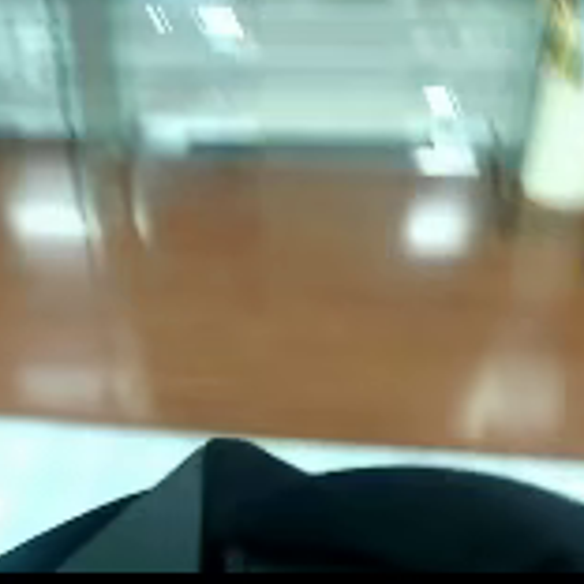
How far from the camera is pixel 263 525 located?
14.7 cm

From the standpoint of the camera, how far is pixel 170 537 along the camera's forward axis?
140 millimetres

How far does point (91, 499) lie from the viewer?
2.881 ft

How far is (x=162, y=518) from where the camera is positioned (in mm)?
148

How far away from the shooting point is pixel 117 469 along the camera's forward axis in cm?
91.1

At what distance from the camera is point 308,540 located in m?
0.14

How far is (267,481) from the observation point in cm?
17.3

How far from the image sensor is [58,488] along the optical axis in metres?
0.89

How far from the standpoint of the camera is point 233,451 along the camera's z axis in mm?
189
